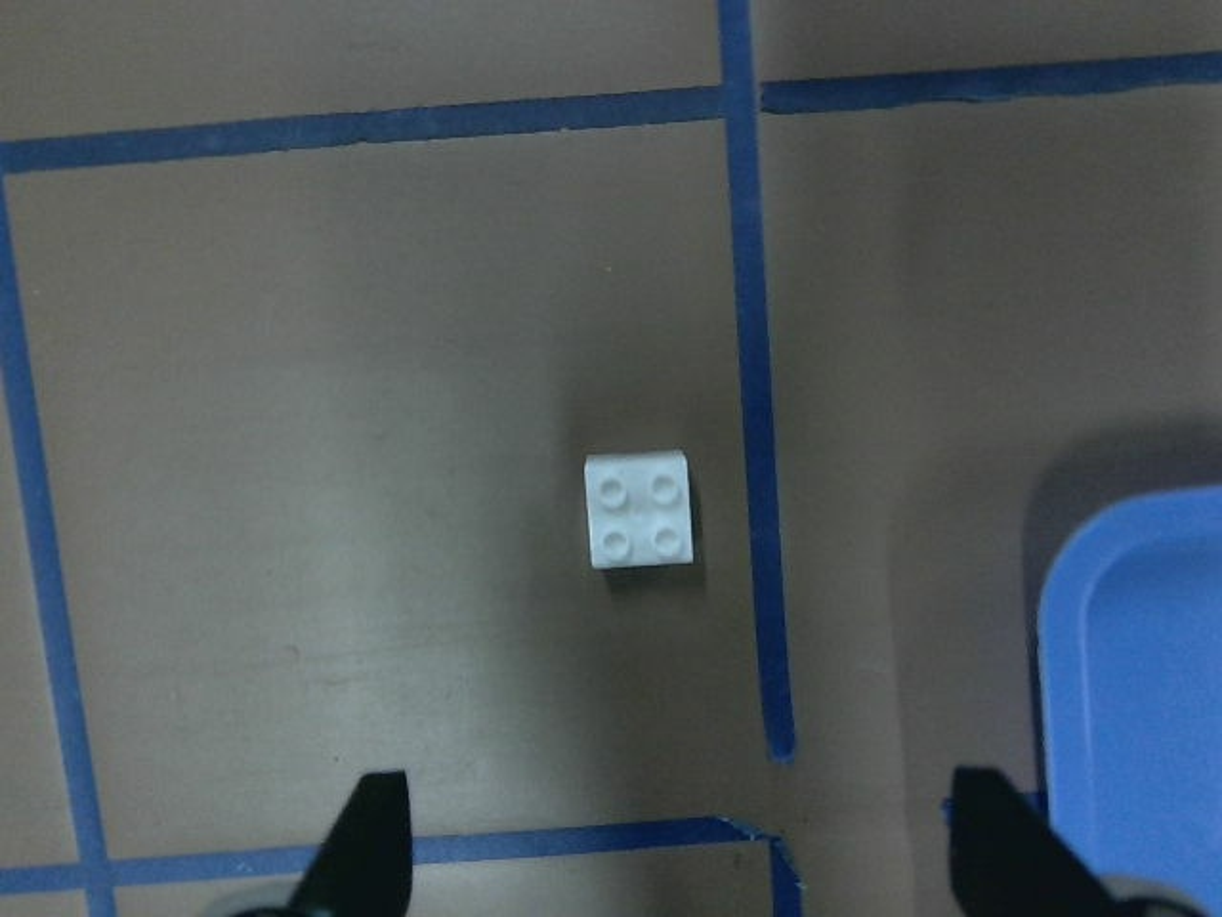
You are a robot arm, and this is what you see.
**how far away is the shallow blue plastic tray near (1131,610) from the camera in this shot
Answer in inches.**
Approx. 11.7 inches.

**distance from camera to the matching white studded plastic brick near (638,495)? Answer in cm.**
Approx. 27.7 centimetres.

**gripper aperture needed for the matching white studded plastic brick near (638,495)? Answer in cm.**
Approx. 3.2 centimetres.

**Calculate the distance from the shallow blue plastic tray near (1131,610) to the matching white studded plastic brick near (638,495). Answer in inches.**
Approx. 6.7 inches.

